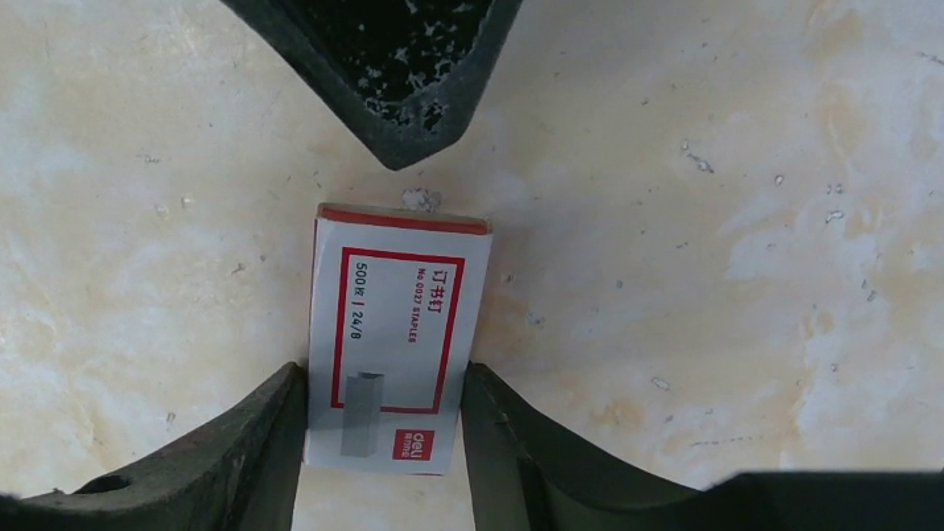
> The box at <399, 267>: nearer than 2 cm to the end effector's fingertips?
no
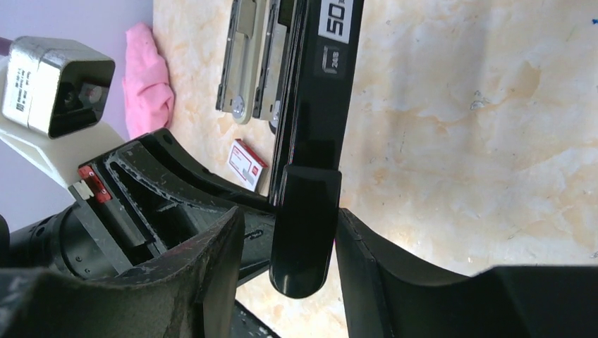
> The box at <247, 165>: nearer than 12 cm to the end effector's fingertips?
no
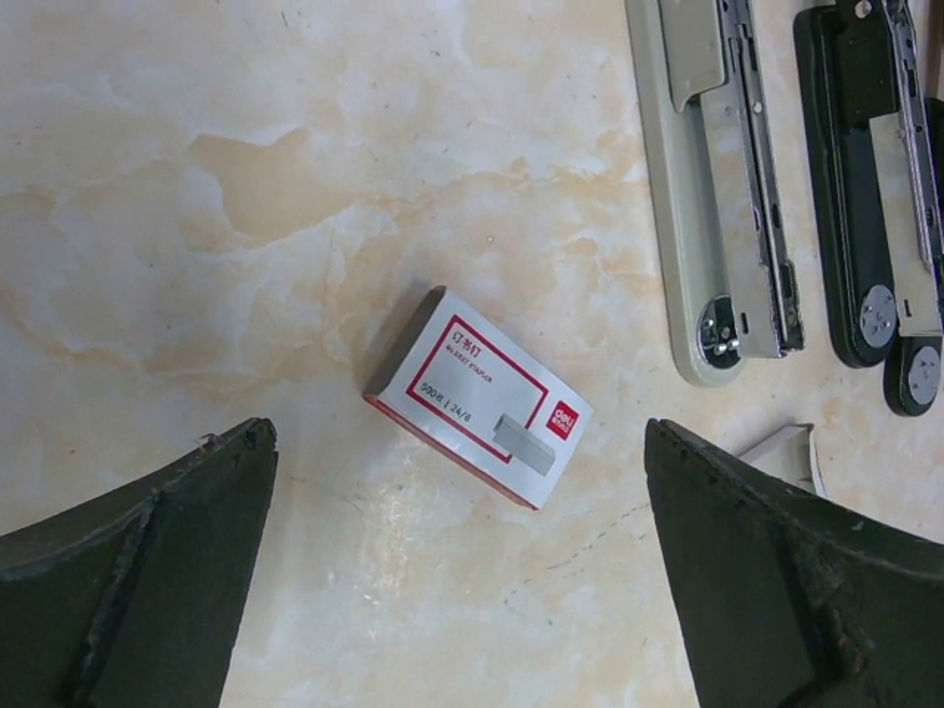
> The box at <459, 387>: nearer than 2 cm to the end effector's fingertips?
no
